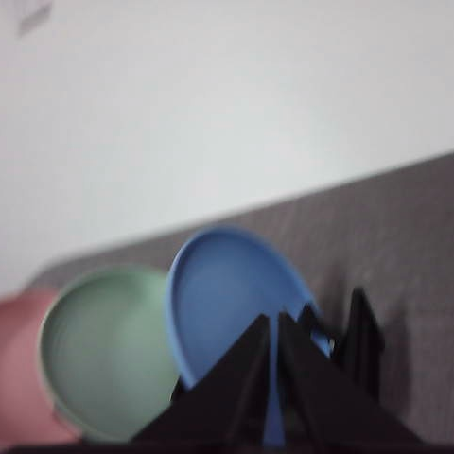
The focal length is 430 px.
I'm aiming for the blue plate @ (226, 288): left or right from here?
Left
where's the green plate @ (109, 355) from the tool tip, lateral vertical and depth
Roughly is fine.
166 mm left / 209 mm down / 255 mm forward
Teleop check — nudging the hand 500 mm forward, would it still be short of the blue plate @ (226, 288)? Answer yes or no.
No
